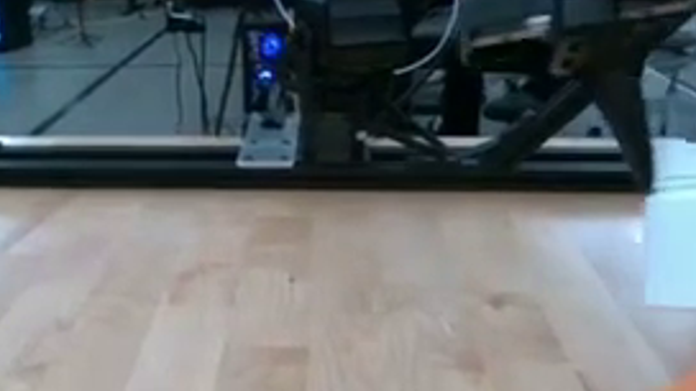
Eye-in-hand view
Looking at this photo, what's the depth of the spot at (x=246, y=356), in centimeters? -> around 44.8 cm
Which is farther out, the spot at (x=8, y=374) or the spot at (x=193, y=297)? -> the spot at (x=193, y=297)
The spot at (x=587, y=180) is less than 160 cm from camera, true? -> yep
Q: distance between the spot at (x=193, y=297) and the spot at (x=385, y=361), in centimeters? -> around 13.7 cm
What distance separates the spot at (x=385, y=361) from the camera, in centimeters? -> around 45.2 cm
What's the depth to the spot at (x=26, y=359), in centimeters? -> around 43.4 cm
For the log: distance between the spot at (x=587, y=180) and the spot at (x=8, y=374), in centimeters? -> around 50.1 cm
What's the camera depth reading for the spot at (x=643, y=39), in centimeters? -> around 39.4 cm
